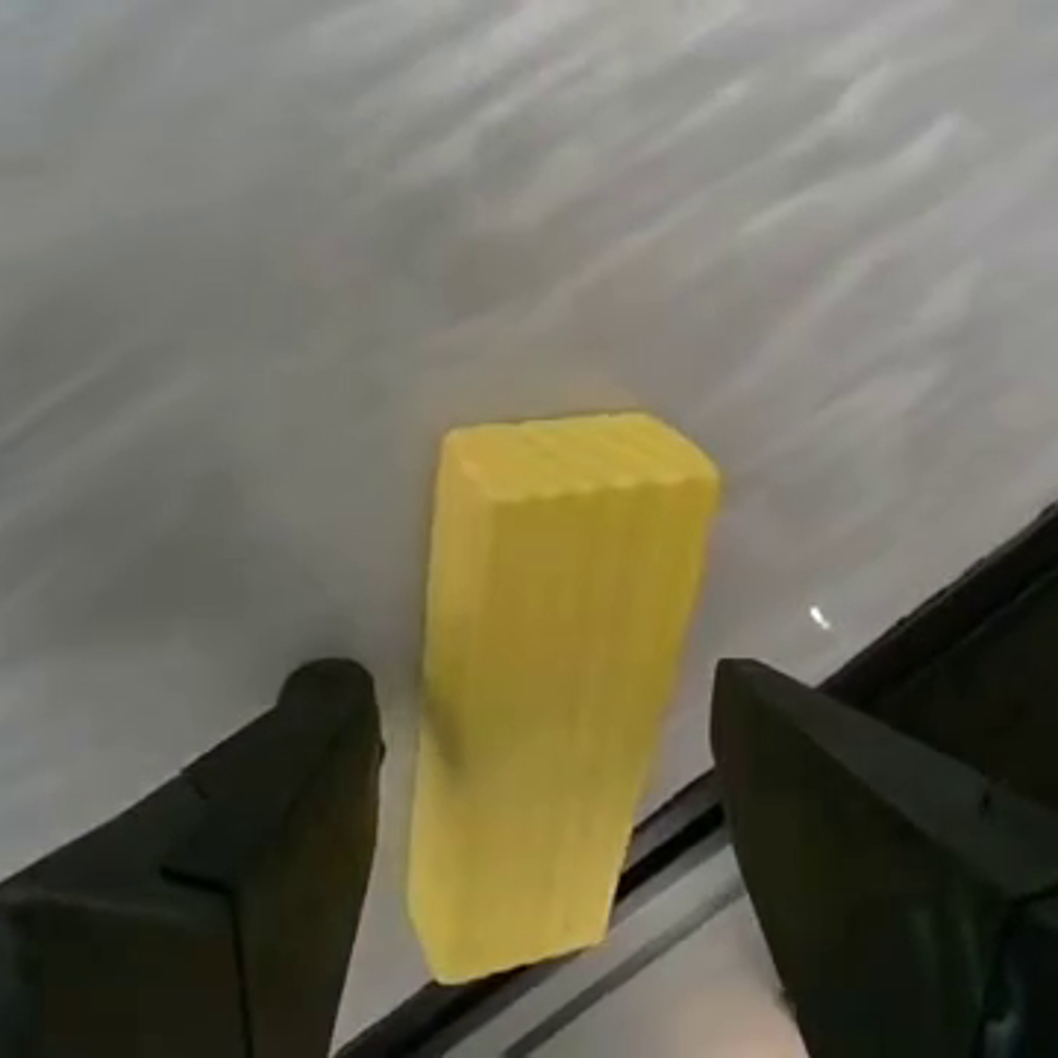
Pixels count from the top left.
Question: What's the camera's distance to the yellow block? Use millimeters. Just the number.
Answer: 83

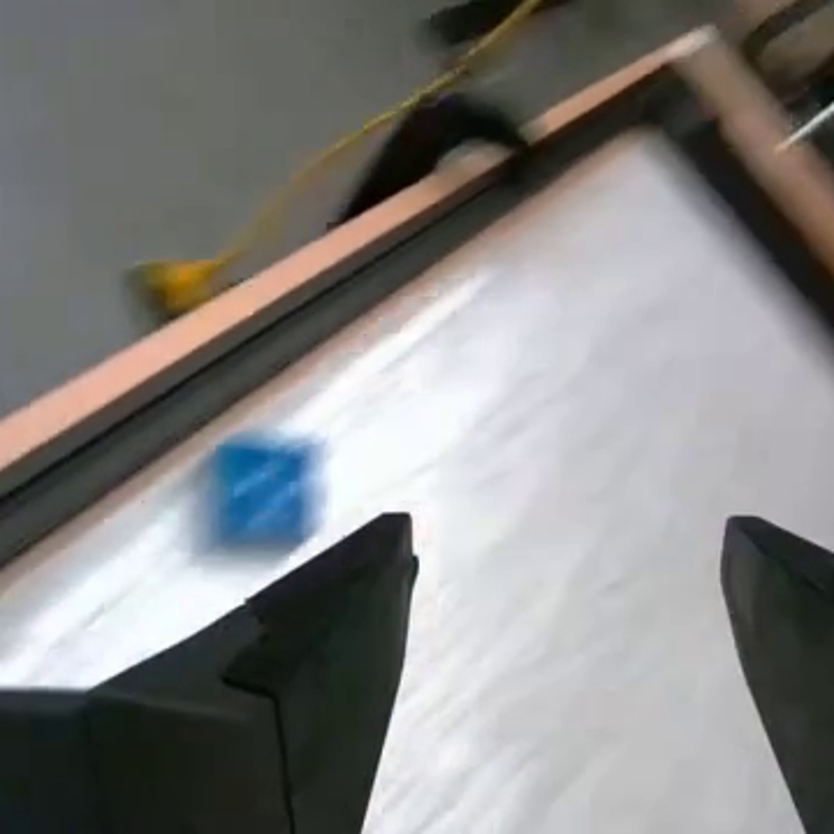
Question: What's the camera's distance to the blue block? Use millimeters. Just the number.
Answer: 254

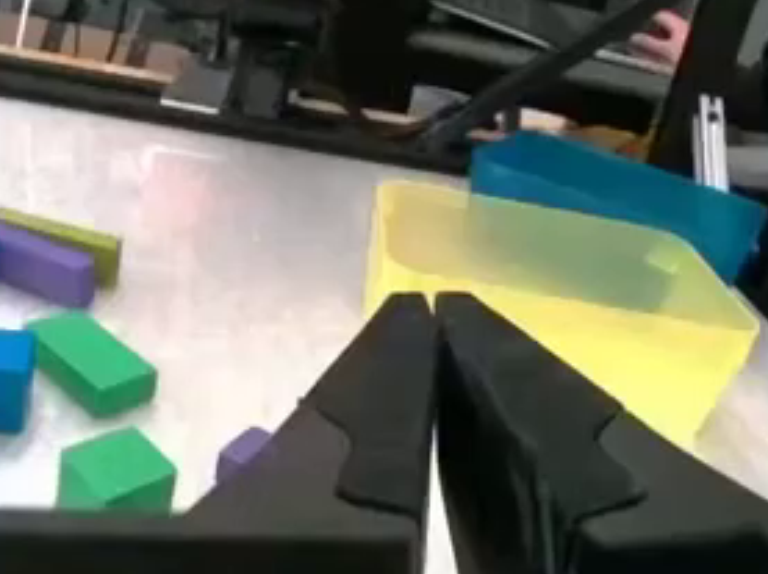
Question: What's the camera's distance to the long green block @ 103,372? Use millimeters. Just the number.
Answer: 377

